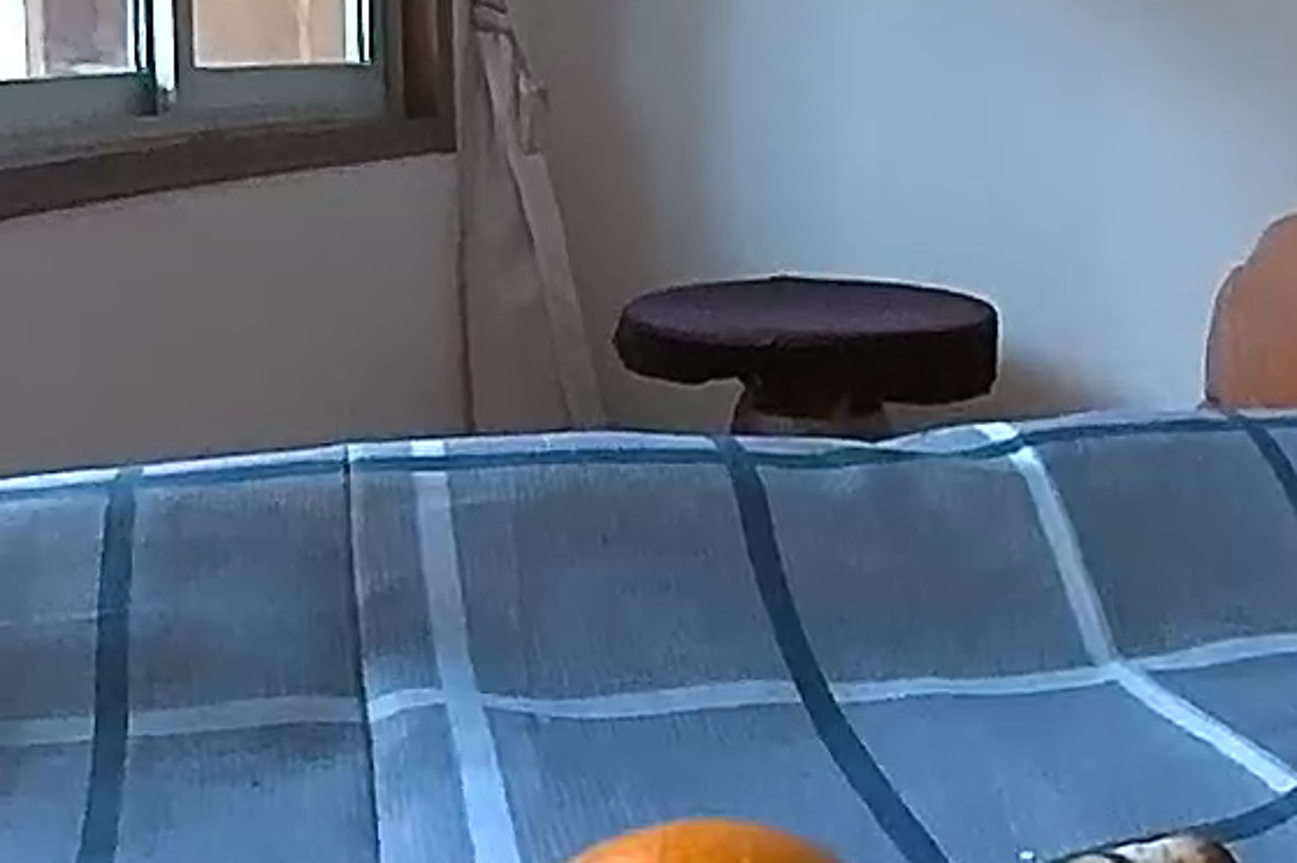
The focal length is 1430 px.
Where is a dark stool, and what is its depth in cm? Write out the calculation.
Pixel: (810, 356)
Edge pixels: (618, 354), (996, 354)
Size in pixels = 996 - 618 = 378 px
True size ≈ 59.0 cm
Distance = focal length * true size / size in pixels = 1430 * 59.0 / 378 = 223.2 cm
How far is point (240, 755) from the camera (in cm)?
37.9
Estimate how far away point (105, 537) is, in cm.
43.0
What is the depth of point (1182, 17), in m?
2.314
